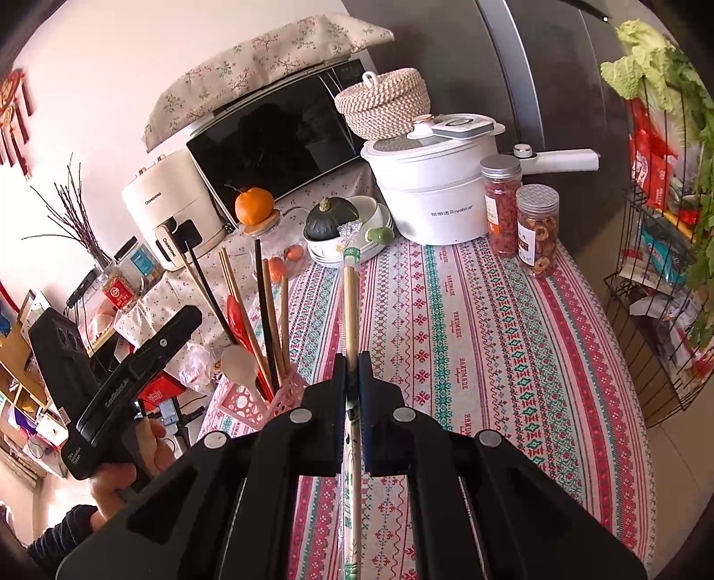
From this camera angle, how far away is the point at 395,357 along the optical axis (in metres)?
0.34

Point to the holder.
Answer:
[267,401]

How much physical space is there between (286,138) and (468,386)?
0.59 meters

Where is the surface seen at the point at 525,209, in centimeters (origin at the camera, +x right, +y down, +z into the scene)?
(20.5, -10.2, 26.8)

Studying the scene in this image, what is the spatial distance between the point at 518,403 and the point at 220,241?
2.421 feet

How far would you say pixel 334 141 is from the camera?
581 mm

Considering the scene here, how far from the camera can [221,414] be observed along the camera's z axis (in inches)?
14.58

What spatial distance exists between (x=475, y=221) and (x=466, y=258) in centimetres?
6.1

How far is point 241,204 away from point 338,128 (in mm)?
297

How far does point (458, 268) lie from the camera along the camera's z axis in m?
0.40

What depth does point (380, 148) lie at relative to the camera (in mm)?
395

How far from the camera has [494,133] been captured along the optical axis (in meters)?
0.30

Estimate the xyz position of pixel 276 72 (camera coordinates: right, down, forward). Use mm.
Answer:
(-162, -476, 427)

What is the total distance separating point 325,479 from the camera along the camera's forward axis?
9.84 inches

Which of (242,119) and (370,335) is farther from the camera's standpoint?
(242,119)

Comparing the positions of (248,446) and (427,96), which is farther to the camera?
(427,96)

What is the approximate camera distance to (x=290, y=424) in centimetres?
7.5

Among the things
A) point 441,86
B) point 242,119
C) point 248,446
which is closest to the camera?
point 248,446

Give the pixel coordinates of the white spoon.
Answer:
(238, 362)
